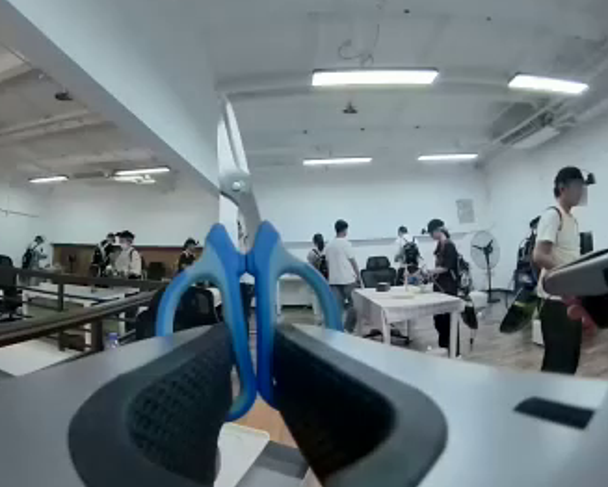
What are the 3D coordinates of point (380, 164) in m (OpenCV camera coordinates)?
(1.762, -1.743, 6.179)

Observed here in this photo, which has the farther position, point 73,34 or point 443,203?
point 443,203

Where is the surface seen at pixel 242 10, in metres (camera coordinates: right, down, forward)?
(-0.527, -2.277, 2.113)

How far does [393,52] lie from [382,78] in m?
1.116

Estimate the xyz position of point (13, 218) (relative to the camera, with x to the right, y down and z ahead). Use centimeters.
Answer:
(-613.5, -26.4, 408.6)

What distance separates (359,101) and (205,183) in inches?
105.69

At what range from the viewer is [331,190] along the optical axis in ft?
19.938

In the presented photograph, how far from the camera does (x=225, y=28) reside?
2.318m

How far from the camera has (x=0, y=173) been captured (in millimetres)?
3604

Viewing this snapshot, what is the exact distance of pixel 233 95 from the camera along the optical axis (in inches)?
132.24

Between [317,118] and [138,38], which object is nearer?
[138,38]

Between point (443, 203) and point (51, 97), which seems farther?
point (443, 203)

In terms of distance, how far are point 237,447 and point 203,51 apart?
3495 mm

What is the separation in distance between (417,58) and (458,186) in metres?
4.071

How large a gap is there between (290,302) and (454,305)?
382.1 cm

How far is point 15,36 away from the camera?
0.553 m

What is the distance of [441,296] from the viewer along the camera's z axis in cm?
303.3

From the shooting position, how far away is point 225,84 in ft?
10.643

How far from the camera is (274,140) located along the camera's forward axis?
5137 mm

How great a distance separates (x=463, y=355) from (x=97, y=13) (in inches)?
175.46

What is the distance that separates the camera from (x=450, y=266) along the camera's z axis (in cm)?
320.4

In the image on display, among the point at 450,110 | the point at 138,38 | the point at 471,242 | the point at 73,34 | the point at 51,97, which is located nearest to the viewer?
the point at 73,34

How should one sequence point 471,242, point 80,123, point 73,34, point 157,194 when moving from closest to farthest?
point 73,34 < point 80,123 < point 157,194 < point 471,242
